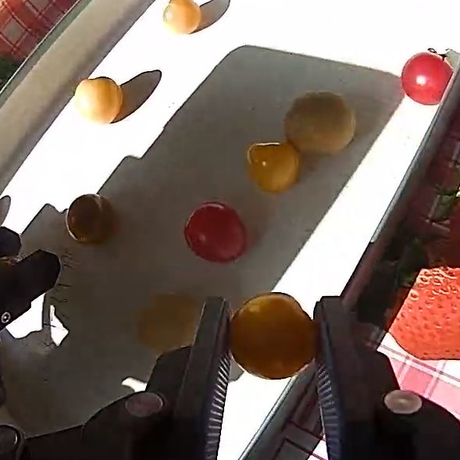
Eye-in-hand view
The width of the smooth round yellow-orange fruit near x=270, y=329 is 2.2 cm.
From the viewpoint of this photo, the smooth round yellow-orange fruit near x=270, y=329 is 11.7 cm away.
